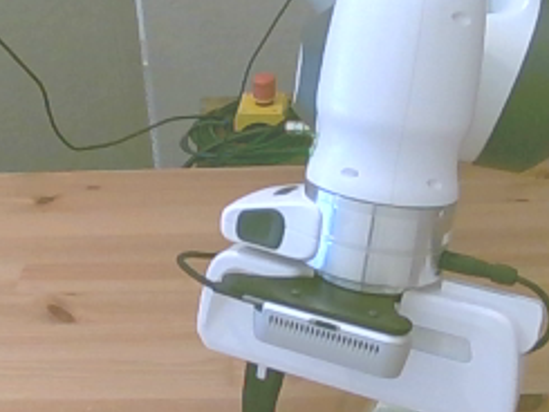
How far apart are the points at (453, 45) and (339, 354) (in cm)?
19.1
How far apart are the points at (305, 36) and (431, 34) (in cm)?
10.6
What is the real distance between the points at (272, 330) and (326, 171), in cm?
11.3
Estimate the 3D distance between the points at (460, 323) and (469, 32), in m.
0.158
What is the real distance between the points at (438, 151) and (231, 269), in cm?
14.8
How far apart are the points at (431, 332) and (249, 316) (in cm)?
11.2
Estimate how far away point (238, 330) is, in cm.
55.0
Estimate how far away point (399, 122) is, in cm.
45.2
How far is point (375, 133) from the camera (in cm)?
45.8
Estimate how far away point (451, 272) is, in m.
0.497
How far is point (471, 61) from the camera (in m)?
0.454
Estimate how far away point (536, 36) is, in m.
0.538
